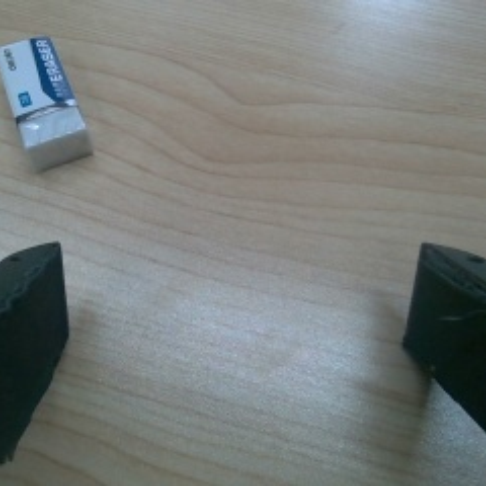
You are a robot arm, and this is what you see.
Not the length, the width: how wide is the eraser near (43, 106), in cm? About 1.7 centimeters.
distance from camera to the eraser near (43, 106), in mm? 121 millimeters.
